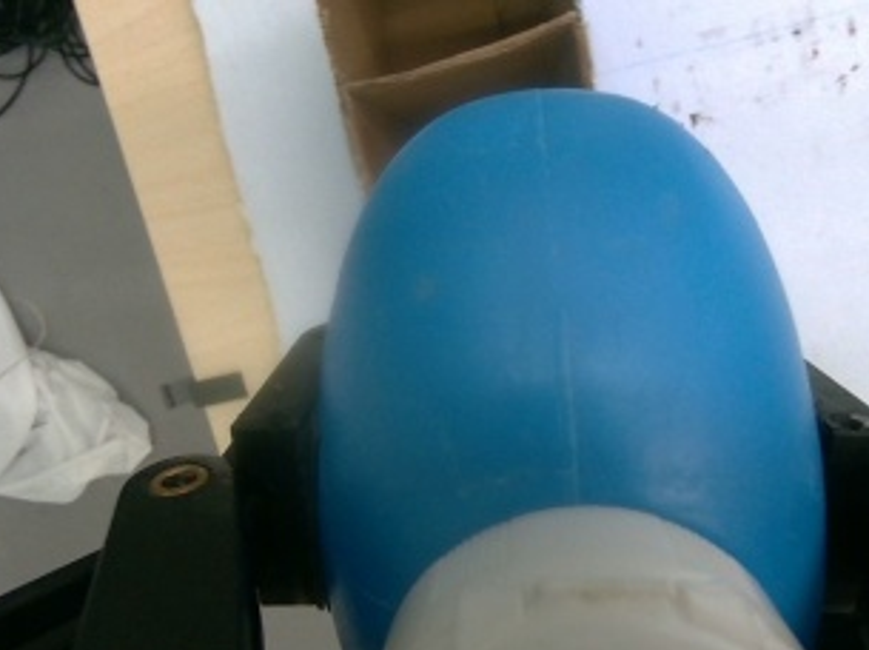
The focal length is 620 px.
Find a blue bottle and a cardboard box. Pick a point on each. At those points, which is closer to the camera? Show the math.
Blue bottle: at (565, 354), depth ≈ 6.6 cm
Cardboard box: at (468, 66), depth ≈ 23.8 cm
Compare the depths: 6.6 < 23.8
Closer to the camera: blue bottle
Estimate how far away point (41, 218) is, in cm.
109.9
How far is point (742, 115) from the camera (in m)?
0.381
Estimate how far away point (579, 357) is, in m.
0.066
